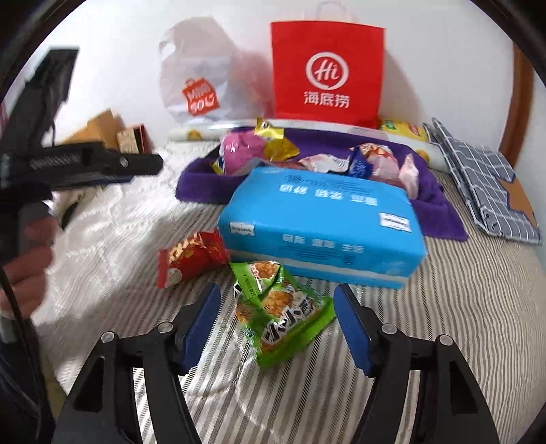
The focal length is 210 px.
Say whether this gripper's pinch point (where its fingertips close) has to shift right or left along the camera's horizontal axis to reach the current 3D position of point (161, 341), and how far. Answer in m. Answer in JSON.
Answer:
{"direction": "left", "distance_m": 0.044}

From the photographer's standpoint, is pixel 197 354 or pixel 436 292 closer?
pixel 197 354

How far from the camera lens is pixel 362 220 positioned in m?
0.140

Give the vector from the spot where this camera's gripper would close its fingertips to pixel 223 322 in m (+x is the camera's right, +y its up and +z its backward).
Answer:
(-0.042, -0.033, -0.019)

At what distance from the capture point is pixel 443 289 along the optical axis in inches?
6.04

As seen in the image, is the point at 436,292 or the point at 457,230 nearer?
the point at 436,292

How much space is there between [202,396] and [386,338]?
0.124 meters

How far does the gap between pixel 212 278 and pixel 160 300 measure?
0.053m

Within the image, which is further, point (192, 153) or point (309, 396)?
point (192, 153)

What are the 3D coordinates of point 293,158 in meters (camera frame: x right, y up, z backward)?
(0.027, 0.123, -0.335)

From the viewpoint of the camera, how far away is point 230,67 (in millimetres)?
336

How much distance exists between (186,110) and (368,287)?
0.522 meters

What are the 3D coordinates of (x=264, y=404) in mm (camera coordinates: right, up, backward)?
(-8, -112, -103)

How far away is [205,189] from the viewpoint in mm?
245

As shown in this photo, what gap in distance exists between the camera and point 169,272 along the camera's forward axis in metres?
0.157

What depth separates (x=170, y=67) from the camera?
1.026ft

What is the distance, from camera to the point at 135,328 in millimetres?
138

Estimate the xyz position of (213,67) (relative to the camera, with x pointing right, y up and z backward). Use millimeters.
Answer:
(-133, 347, -326)

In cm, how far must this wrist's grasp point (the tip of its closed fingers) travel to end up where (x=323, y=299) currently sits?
4.0

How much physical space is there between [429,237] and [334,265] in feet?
0.487

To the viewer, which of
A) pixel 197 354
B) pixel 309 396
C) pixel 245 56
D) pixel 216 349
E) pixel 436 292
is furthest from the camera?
pixel 245 56

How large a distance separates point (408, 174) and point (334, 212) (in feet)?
0.514

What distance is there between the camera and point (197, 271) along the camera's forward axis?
0.548 feet

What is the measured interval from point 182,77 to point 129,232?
14.50 inches

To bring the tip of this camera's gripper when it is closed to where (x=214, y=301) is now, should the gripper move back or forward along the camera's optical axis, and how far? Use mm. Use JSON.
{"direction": "back", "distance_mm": 31}

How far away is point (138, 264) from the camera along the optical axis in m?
0.188

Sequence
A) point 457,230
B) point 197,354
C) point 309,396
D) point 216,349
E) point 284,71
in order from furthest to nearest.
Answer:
1. point 284,71
2. point 457,230
3. point 216,349
4. point 309,396
5. point 197,354
